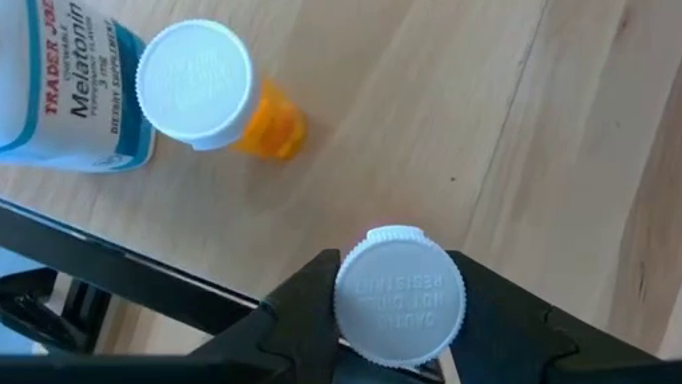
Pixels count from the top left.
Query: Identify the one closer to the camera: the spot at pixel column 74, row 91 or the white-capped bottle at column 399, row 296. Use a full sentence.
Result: Of the spot at pixel column 74, row 91 and the white-capped bottle at column 399, row 296, the camera is closer to the white-capped bottle at column 399, row 296.
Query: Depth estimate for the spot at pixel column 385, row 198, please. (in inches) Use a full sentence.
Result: The camera sees the spot at pixel column 385, row 198 at a depth of 5.9 inches.
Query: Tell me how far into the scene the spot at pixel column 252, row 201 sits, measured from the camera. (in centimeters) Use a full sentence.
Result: The distance from the camera to the spot at pixel column 252, row 201 is 15.4 centimeters.
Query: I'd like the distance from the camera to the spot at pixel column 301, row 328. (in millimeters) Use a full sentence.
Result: The range from the camera to the spot at pixel column 301, row 328 is 66 millimeters.
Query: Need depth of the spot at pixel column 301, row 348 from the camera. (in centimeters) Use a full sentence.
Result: In camera coordinates, the spot at pixel column 301, row 348 has a depth of 6.1 centimeters.
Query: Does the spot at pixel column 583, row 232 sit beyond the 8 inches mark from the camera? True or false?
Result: True
